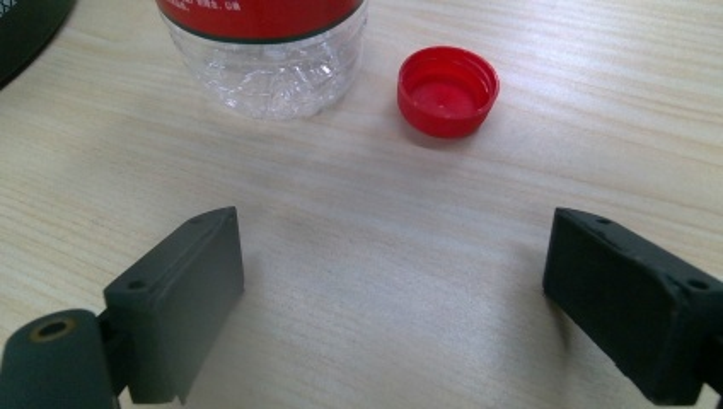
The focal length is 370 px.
From the viewpoint of this photo, the bottle at column 263, row 58 is 4.0 inches away.
The cap at column 447, row 92 lies at a distance from the spot at pixel column 381, row 328 of about 3.4 inches.
Along the camera's viewing axis, the cap at column 447, row 92 is 5.3 inches out.
